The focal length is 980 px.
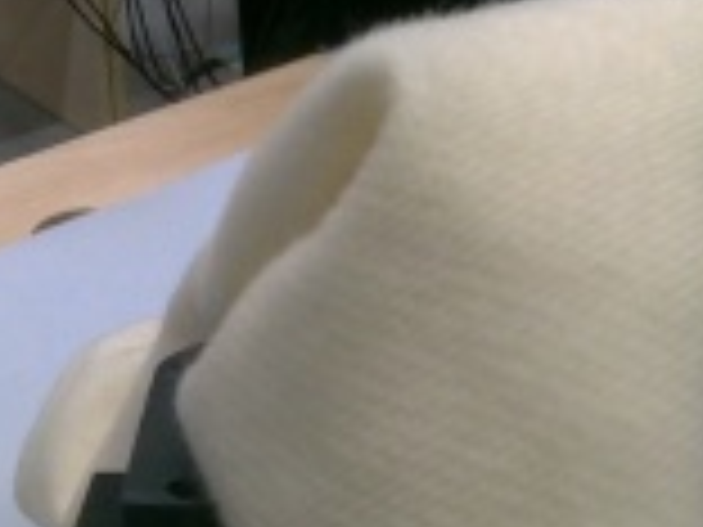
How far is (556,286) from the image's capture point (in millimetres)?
60

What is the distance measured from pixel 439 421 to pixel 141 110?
1788mm

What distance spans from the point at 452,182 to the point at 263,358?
0.060ft

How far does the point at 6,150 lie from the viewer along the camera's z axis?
1.72 meters

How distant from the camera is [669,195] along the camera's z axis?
0.06m

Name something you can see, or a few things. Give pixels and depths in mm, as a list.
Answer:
- pinched cloth [493,452]: 61 mm

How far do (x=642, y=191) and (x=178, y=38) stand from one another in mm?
1815

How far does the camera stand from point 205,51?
1837mm

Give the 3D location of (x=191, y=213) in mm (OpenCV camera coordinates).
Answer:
(-73, -22, 445)

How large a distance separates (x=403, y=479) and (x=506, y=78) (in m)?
0.03

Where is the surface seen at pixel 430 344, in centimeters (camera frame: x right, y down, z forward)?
(0.5, 0.5, 6.2)

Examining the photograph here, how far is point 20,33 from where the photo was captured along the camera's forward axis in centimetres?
183.7

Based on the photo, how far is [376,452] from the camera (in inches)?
2.49

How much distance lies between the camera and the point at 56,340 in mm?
363

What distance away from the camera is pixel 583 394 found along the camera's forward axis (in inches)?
2.36
